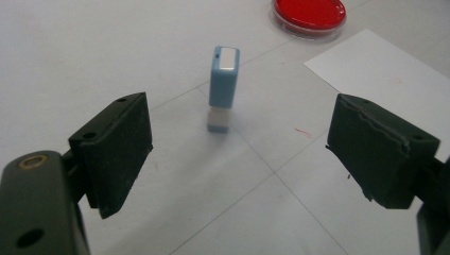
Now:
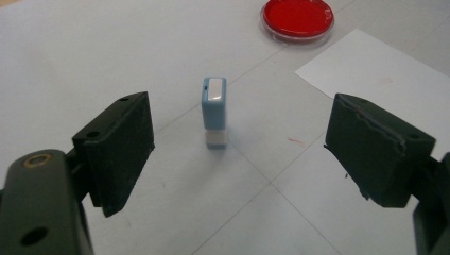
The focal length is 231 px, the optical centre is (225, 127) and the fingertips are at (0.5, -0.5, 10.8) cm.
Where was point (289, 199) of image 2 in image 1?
[293, 191]
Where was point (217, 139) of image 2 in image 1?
[220, 120]
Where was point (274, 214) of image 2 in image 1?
[277, 206]
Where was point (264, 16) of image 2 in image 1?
[275, 4]
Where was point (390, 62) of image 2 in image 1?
[400, 63]
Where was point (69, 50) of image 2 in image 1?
[63, 17]
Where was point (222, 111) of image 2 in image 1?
[233, 84]
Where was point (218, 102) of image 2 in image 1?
[231, 73]
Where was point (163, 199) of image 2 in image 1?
[155, 181]
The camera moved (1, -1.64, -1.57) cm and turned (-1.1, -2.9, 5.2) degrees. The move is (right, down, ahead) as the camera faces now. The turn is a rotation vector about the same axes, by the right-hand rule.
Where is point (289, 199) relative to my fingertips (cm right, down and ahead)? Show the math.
Match in image 1: (293, 191)
Lens distortion: small
Corrected for the turn = (293, 191) rotated by (1.1, 2.9, -5.2) degrees = (311, 180)
Shift in x = 311 − 289 = 22 px
Pixels from centre = 311 − 225 = 86 px
Depth = (focal length × move right − pixels from centre × move ahead) ÷ shift = (231 × 1 − 86 × (-1.57)) ÷ 22 = (231 − (-135.02)) ÷ 22 = 366.02 ÷ 22 = 16.6 cm
Right of the camera = (x − centre x) × depth ÷ focal length = (289 − 225) × 16.6 ÷ 231 = 4.6 cm
Down from the camera = (y − centre y) × depth ÷ focal length = (199 − 127) × 16.6 ÷ 231 = 5.2 cm
From the fingertips = (right, down, depth) − fingertips = (4.6, 5.2, 16.6) − (0.5, -0.5, 10.8) = (4.1, 5.7, 5.8) cm
Is that point where the fingertips would close? no
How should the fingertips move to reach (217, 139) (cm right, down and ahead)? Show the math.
Match in image 1: (220, 120)
Lens distortion: small
Corrected for the turn = (220, 120) rotated by (1.1, 2.9, -5.2) degrees = (231, 116)
Shift in y = 116 − 139 = -23 px
Pixels from centre = 116 − 127 = -11 px
Depth = (focal length × move down − pixels from centre × move ahead) ÷ shift = (231 × (-1.64) − (-11) × (-1.57)) ÷ (-23) = (-378.84 − 17.27) ÷ (-23) = -396.11 ÷ (-23) = 17.2 cm
Right of the camera = (x − centre x) × depth ÷ focal length = (217 − 225) × 17.2 ÷ 231 = -0.6 cm
Down from the camera = (y − centre y) × depth ÷ focal length = (139 − 127) × 17.2 ÷ 231 = 0.9 cm
From the fingertips = (right, down, depth) − fingertips = (-0.6, 0.9, 17.2) − (0.5, -0.5, 10.8) = (-1.1, 1.4, 6.4) cm
Is that point where the fingertips would close? no
